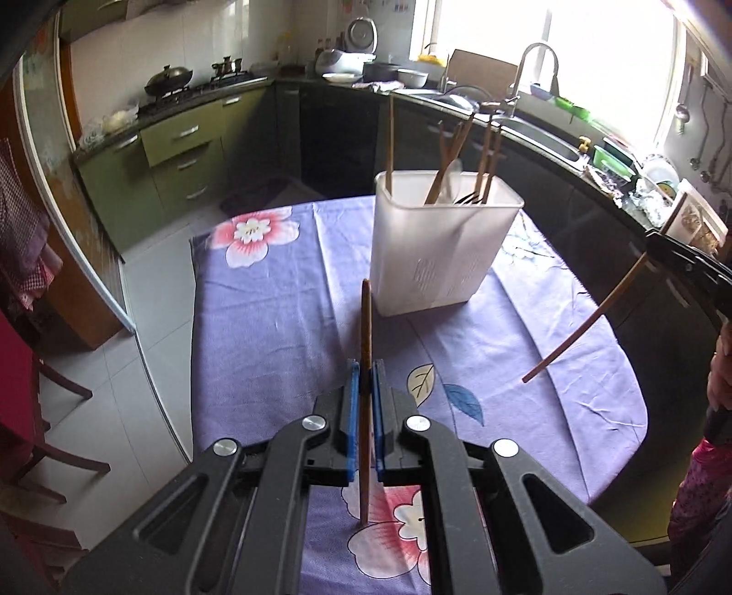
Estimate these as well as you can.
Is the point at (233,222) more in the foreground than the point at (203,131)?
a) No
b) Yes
b
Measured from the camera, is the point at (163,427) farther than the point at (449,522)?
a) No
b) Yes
b
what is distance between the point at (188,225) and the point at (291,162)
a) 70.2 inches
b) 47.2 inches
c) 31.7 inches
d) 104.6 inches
c
